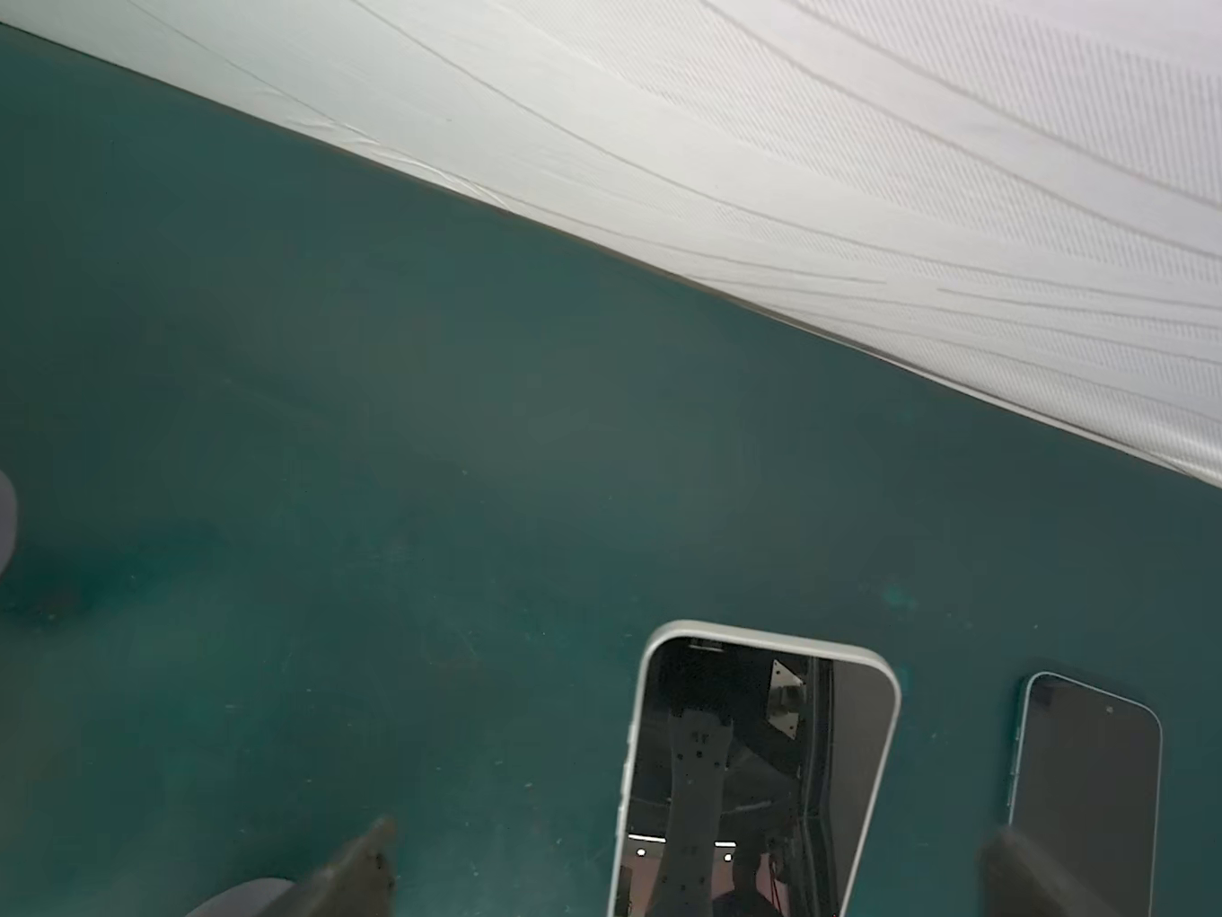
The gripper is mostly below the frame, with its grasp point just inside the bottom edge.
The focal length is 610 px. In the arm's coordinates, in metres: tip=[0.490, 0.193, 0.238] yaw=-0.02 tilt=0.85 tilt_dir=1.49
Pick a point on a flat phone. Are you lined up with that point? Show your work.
Flat phone: at (1085, 802)
Going straight down, the gripper lands at: (662, 822)
Gap right in the picture ≈ 0.213 m
Gap up in the picture ≈ -0.003 m
Picture right, in the arm's axes = (cos(yaw), sin(yaw)) = (cos(-0.02), sin(-0.02)) = (1.000, -0.020)
Picture up, in the arm's axes = (-sin(yaw), cos(yaw)) = (0.020, 1.000)
Move = gap right × picture right + gap up × picture up = 0.213 × (1.000, -0.020) + (-0.003) × (0.020, 1.000) = (0.213, -0.007) m
Target = tip + move = (0.490, 0.193) + (0.213, -0.007) = (0.703, 0.186) m
Distance to move = √(0.213² + (-0.007)²) = 0.213 m
Lined up (within 0.02 m)? 0.213 ≥ 0.02, so no
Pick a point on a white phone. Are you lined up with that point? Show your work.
White phone: at (756, 841)
Going straight down, the gripper lands at: (662, 822)
Gap right in the picture ≈ 0.027 m
Gap up in the picture ≈ -0.005 m
Picture right, in the arm's axes = (cos(yaw), sin(yaw)) = (cos(-0.02), sin(-0.02)) = (1.000, -0.020)
Picture up, in the arm's axes = (-sin(yaw), cos(yaw)) = (0.020, 1.000)
Move = gap right × picture right + gap up × picture up = 0.027 × (1.000, -0.020) + (-0.005) × (0.020, 1.000) = (0.027, -0.006) m
Target = tip + move = (0.490, 0.193) + (0.027, -0.006) = (0.517, 0.187) m
Distance to move = √(0.027² + (-0.006)²) = 0.028 m
Lined up (within 0.02 m)? 0.028 ≥ 0.02, so no
